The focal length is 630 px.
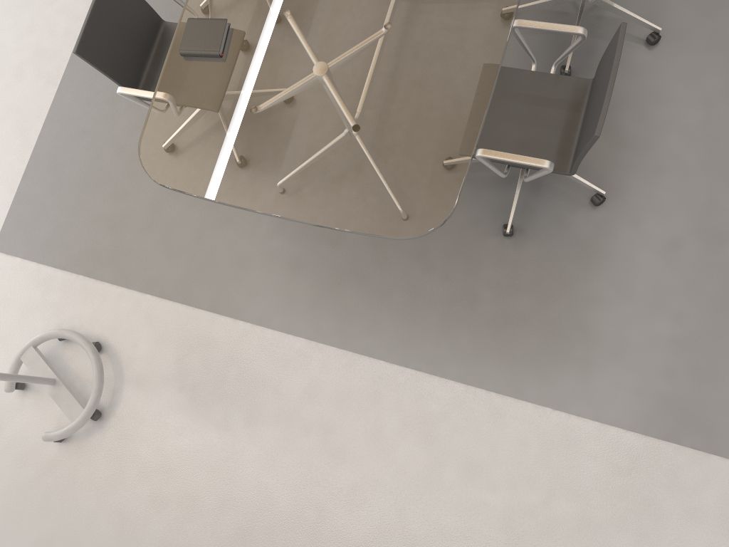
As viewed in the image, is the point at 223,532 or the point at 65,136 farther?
the point at 65,136

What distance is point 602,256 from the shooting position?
9.00 ft

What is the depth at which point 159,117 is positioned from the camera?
101 inches

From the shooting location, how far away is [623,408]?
2588 mm

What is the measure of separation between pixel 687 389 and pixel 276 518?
5.98ft

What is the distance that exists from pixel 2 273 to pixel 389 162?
239 cm

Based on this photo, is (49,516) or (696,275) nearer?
(696,275)

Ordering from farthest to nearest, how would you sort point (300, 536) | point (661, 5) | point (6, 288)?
point (6, 288)
point (661, 5)
point (300, 536)

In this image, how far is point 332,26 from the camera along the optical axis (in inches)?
97.4

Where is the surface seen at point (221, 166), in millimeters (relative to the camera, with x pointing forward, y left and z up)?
(2439, 552, 414)

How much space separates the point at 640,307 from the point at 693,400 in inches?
16.6

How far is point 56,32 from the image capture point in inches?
148

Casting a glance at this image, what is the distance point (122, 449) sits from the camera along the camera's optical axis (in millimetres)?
3042

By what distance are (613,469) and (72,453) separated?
2.50 m

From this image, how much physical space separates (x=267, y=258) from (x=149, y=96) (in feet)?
2.98

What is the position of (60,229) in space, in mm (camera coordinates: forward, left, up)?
(3412, 1641, 237)

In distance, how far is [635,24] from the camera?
296 cm

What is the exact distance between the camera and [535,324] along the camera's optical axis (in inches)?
108

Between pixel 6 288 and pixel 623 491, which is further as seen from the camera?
pixel 6 288

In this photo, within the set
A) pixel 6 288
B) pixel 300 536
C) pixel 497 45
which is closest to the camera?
pixel 497 45

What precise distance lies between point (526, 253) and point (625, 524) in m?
1.17

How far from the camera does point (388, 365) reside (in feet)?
9.35

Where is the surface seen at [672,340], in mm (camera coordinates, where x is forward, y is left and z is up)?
(2605, -1271, -278)
